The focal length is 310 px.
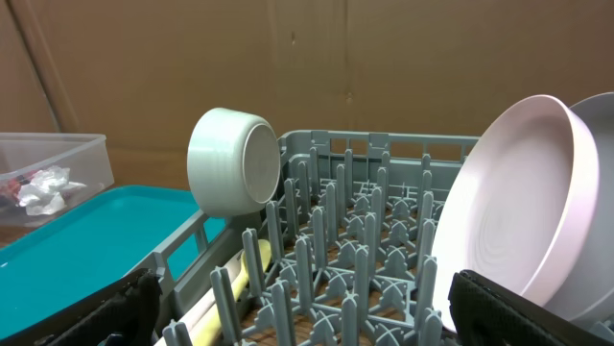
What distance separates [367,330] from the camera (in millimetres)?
277

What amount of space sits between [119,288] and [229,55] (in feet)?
2.07

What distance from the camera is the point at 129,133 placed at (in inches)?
32.86

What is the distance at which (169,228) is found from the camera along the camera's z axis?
45.9 cm

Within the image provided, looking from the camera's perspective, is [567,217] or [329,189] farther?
[329,189]

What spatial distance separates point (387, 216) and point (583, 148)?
0.27 meters

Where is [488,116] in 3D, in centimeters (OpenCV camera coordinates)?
(31.3, -9.3, 52.6)

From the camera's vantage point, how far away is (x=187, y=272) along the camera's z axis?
0.944 ft

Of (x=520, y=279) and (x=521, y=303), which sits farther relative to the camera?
(x=520, y=279)

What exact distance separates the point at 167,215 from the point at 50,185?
19.2 cm

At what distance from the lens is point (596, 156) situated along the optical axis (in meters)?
0.17

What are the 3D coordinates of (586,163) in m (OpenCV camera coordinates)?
(0.150, -0.004, 0.163)

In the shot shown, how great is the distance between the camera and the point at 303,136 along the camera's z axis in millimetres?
519

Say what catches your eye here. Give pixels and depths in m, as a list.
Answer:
- table (21, 234): 0.477 m

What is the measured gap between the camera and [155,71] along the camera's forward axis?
0.72 meters

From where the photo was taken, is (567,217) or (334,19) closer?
(567,217)

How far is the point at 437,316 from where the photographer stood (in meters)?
0.19

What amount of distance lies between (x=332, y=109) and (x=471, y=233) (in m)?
0.38
